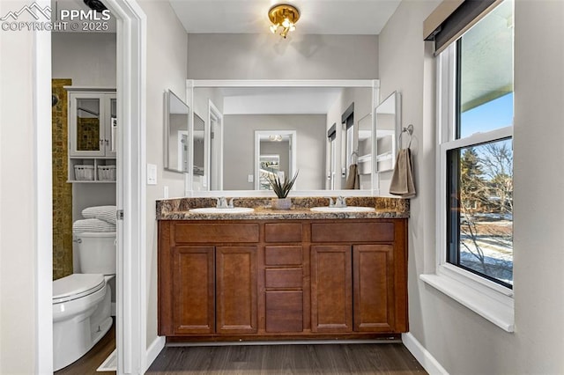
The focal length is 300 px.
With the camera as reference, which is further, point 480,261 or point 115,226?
point 115,226

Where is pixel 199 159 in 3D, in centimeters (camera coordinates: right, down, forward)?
(-69, -23, 254)

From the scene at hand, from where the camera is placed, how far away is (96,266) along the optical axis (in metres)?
2.39

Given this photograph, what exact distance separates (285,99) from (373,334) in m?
1.91

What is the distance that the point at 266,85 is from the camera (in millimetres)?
2549

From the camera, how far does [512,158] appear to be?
1.20 meters

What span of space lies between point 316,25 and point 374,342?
2.38 m

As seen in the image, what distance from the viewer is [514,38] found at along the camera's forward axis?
3.67 ft

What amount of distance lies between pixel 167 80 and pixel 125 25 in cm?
48

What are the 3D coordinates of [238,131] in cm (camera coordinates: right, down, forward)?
(-37, -48, 259)

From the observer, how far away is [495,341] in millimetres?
1207

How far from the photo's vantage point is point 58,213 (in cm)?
251

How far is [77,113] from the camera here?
2.45 meters

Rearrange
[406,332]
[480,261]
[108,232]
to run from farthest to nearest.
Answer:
[108,232], [406,332], [480,261]

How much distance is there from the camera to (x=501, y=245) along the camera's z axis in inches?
51.8

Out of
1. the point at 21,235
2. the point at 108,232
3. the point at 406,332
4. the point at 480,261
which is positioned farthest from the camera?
the point at 108,232

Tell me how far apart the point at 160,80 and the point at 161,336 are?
1669mm

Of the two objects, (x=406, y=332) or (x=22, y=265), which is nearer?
(x=22, y=265)

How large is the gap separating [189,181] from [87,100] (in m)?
1.06

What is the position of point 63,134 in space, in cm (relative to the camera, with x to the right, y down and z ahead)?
(-179, -44, 250)

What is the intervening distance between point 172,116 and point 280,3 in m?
1.09

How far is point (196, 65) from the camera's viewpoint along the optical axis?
2.54 m

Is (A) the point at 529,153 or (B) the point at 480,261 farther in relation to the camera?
(B) the point at 480,261
